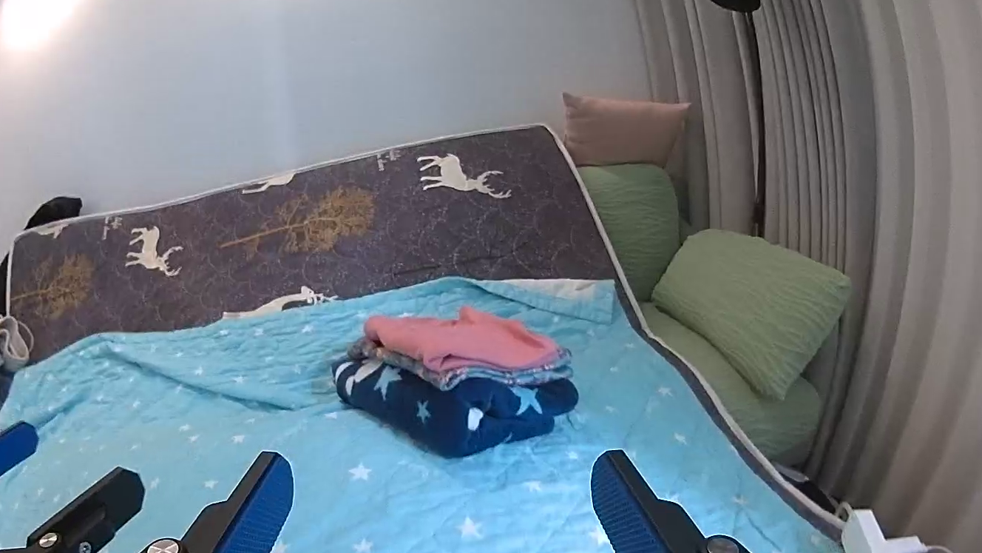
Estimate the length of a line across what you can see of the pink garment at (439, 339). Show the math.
Real size ≈ 22.9 cm
Edge pixels: (376, 341), (545, 336)
Size in pixels = √((545 − 376)² + (341 − 336)²) = 169 px
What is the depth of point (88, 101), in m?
1.136
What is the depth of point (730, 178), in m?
1.070
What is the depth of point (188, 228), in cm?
121.6
